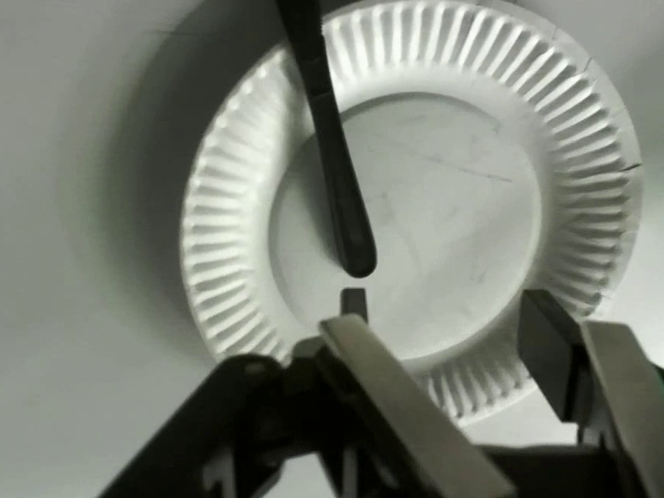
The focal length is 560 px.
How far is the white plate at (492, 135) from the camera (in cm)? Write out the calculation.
Actual size ~ 21.3 cm
Edge pixels: (204, 138), (629, 250)
Size in the image = sqrt((629 - 204)**2 + (250 - 138)**2) = 440 px
Depth = focal length * actual size / size in the image = 560 * 21.3 / 440 = 27.1 cm
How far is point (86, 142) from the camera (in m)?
0.241
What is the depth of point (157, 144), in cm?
24.7
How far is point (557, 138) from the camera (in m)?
0.275
